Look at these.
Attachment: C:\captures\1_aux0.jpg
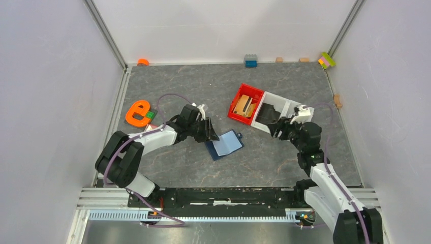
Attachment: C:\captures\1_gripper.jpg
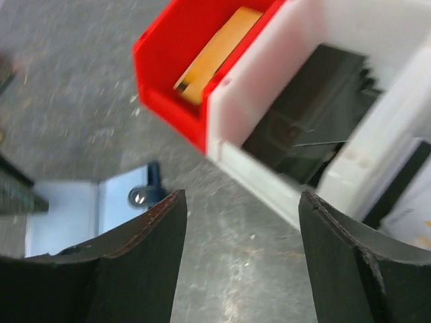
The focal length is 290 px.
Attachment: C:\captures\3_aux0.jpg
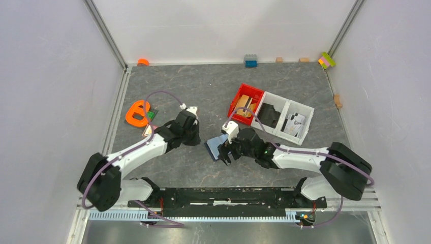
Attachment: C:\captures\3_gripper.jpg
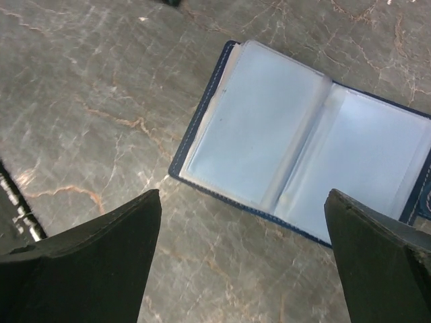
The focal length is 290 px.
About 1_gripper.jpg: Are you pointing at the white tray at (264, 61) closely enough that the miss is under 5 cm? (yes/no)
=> yes
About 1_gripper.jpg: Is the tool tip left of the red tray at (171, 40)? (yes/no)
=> no
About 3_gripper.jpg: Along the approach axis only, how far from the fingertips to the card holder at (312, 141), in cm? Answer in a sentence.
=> The forward distance from the fingertips along the gripper's axis to the card holder at (312, 141) is 4.7 cm.
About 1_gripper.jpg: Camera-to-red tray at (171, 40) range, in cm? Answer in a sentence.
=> The distance between the lens and the red tray at (171, 40) is 30.6 cm.
